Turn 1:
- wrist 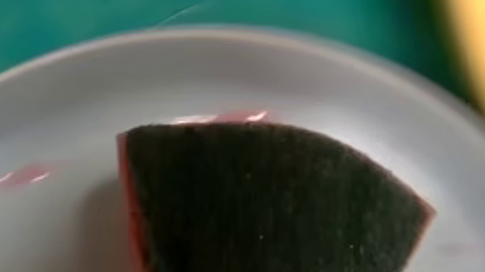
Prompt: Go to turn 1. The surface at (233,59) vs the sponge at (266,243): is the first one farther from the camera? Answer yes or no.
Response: yes

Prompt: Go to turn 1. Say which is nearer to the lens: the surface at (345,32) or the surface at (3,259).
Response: The surface at (3,259) sits closer.

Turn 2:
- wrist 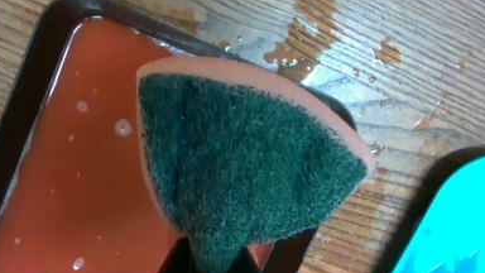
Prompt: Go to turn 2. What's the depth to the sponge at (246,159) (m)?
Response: 0.084m or so.

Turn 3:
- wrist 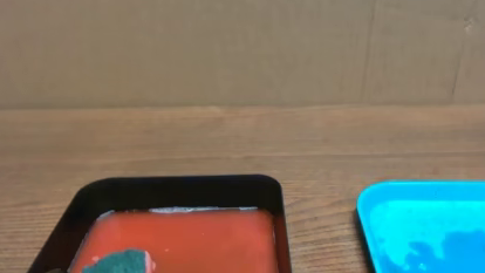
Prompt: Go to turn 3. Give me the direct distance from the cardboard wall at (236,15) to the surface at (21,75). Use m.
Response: Approximately 0.357m.

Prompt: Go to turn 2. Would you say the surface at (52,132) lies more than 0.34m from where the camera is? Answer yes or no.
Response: no

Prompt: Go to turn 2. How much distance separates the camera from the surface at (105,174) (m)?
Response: Roughly 0.259m.

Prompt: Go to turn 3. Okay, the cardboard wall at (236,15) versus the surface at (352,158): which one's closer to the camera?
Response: The surface at (352,158), by the look of it.

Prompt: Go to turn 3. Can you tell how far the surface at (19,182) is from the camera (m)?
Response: It's about 0.446m away.

